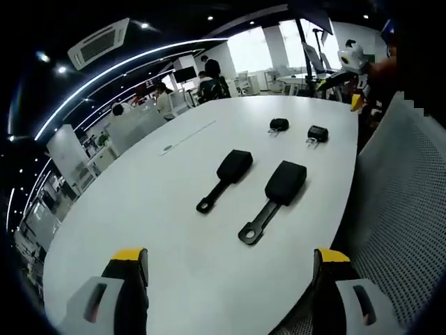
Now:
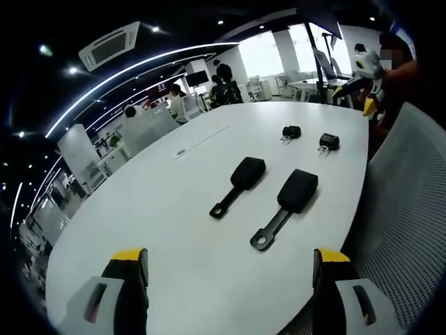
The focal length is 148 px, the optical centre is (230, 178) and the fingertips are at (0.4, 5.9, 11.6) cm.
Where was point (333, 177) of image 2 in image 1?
[322, 169]
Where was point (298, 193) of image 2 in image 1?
[287, 185]
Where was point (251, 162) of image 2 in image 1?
[238, 155]
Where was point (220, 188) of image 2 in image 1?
[207, 182]
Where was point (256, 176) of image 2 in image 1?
[243, 169]
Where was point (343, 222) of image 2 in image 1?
[333, 215]
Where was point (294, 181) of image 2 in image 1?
[282, 173]
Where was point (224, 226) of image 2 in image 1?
[211, 221]
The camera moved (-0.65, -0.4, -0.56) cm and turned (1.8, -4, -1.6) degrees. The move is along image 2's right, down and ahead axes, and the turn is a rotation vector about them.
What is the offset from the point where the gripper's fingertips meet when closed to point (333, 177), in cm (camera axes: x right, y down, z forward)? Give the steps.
Same point in image 1: (322, 169)
Lens distortion: too large to triangulate
Depth by eye ~ 24.6 cm
Right of the camera ~ 20.7 cm
Down from the camera ~ -0.1 cm
From the fingertips = (right, down, depth) - fingertips = (20.7, -0.1, 24.6) - (0.4, 5.9, 11.6) = (20.3, -6.0, 13.0) cm
Between the fingers? no
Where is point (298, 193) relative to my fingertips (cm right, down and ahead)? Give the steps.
Same point in image 1: (287, 185)
Lens distortion: small
Corrected for the turn = (287, 185) rotated by (-1.8, 4, 1.6) degrees = (299, 192)
Disparity in x = 299 - 298 = 1 px, too small to triangulate
Depth by eye ~ 21.8 cm
Right of the camera ~ 10.9 cm
Down from the camera ~ 2.4 cm
From the fingertips = (right, down, depth) - fingertips = (10.9, 2.4, 21.8) - (0.4, 5.9, 11.6) = (10.5, -3.5, 10.2) cm
Between the fingers? no
